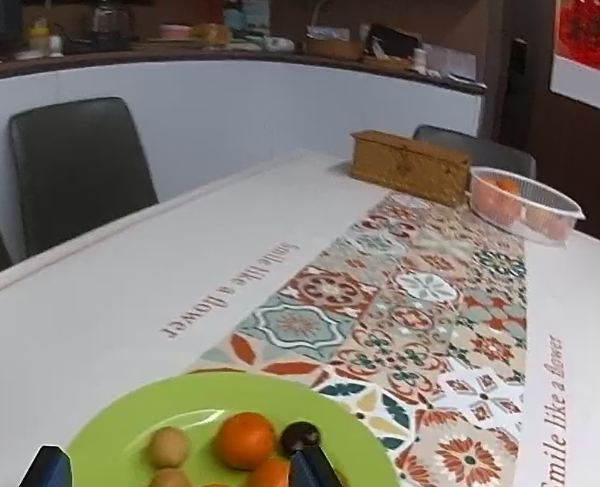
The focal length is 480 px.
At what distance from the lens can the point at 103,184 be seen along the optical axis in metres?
1.12

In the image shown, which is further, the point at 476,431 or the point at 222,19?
the point at 222,19

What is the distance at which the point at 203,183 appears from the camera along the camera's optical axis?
170.5 cm

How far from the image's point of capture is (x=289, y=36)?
7.451 ft

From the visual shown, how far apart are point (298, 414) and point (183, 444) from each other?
0.306 ft

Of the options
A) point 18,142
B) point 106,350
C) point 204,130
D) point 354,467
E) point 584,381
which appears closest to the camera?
point 354,467

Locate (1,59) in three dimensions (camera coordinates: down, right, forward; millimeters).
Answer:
(-622, -866, 1190)

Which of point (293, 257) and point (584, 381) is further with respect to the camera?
point (293, 257)

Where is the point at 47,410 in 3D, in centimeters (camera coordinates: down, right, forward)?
(12.9, -19.6, 31.9)

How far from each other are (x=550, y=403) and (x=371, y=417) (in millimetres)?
208

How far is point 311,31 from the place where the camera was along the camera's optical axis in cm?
217.8

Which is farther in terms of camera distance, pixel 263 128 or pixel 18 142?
pixel 263 128

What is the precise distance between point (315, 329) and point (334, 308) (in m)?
0.05

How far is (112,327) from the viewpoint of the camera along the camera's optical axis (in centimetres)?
43.7

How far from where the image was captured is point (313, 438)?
0.31 m

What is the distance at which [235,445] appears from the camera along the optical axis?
28.4cm

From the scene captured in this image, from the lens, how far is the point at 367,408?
380 millimetres

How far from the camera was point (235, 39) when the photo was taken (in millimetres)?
2241

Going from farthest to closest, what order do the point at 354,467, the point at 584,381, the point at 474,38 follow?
the point at 474,38 → the point at 584,381 → the point at 354,467

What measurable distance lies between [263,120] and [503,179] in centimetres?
120.4

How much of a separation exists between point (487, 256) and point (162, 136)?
1076mm

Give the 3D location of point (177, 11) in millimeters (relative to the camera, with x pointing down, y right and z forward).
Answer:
(-1112, -498, 2007)

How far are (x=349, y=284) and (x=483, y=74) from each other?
1.79m
